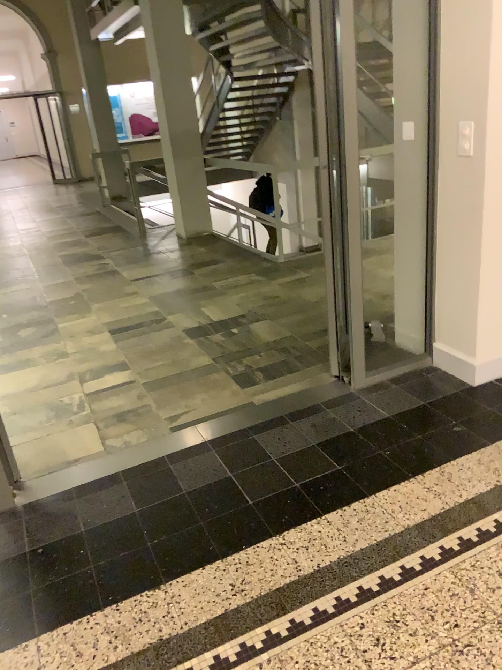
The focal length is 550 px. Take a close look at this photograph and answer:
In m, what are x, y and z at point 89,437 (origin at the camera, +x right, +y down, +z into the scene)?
(-0.77, 0.52, 2.64)

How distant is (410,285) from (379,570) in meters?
1.65

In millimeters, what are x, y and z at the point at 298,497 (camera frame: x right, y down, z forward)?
(182, 639, 2090)

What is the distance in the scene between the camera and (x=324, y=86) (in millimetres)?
2346

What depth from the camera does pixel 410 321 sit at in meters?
3.06

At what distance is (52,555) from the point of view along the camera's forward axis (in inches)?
76.7

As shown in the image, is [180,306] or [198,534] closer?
[198,534]

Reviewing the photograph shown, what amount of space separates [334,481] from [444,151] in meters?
1.55

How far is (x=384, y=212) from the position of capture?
13.1ft

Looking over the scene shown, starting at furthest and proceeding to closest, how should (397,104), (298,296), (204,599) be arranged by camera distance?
1. (298,296)
2. (397,104)
3. (204,599)

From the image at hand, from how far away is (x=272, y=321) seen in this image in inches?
149

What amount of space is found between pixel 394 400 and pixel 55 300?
3.22m

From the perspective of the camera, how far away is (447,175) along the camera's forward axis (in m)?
2.53

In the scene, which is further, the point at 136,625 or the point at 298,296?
the point at 298,296

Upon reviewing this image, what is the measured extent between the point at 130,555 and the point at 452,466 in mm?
1243

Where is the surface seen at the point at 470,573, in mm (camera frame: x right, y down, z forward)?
(671, 745, 1683)

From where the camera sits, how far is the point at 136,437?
260cm

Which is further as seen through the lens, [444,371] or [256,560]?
[444,371]

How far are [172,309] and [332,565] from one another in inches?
110

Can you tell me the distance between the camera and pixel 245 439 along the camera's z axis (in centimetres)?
249

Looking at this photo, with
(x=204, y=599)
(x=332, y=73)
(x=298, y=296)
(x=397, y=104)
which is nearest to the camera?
(x=204, y=599)

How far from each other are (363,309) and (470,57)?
150 cm

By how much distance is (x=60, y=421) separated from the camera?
2.81 metres
